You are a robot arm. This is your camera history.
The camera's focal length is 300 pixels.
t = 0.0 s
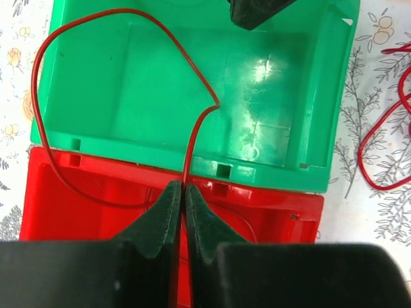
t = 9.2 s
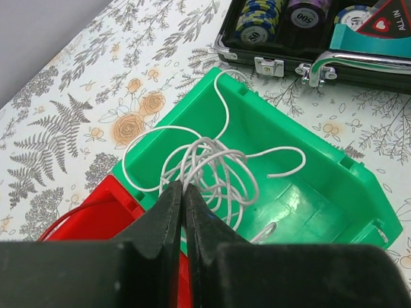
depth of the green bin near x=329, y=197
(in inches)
About 10.1 inches
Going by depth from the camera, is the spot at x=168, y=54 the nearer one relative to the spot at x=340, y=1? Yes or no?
No
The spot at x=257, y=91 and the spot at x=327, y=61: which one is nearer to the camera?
The spot at x=327, y=61
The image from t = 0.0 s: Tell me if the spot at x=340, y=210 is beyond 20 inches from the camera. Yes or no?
No
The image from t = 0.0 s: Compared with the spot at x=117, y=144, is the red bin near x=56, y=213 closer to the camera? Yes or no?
No
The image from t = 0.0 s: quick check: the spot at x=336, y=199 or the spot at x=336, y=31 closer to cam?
The spot at x=336, y=31
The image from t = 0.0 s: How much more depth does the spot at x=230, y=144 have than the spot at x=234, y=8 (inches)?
About 4.4 inches
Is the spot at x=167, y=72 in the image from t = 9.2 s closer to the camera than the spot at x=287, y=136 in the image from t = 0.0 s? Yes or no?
No
